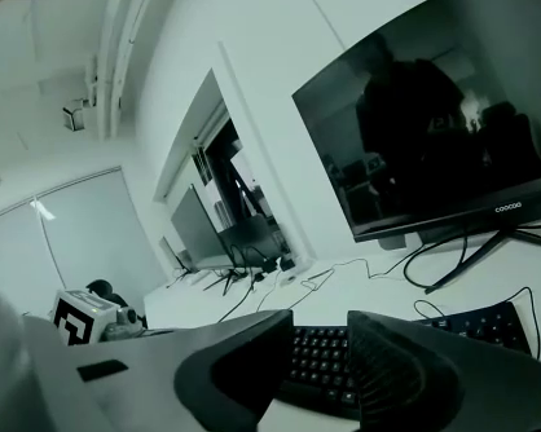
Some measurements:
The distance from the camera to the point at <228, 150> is 146.7 cm.
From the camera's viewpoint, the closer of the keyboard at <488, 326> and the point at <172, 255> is the keyboard at <488, 326>.
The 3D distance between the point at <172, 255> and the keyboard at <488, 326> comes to 232.0 cm.
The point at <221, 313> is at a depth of 67.7 cm.
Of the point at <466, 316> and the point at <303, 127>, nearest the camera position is the point at <466, 316>.
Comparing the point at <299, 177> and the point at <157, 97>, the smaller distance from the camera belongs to the point at <299, 177>.
